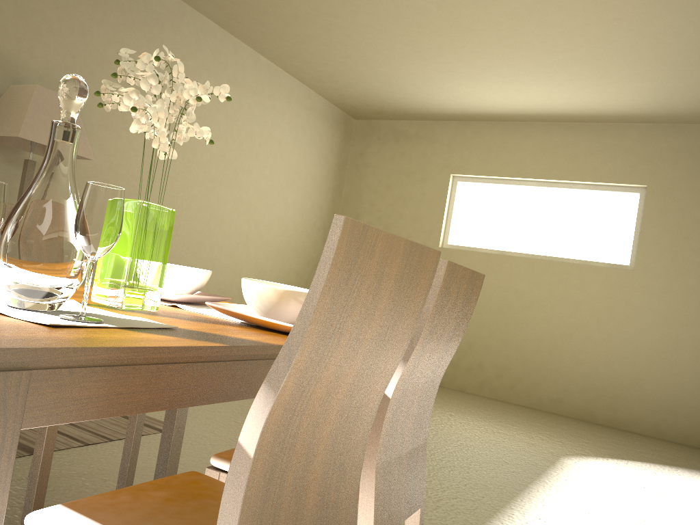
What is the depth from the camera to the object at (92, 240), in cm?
103.4
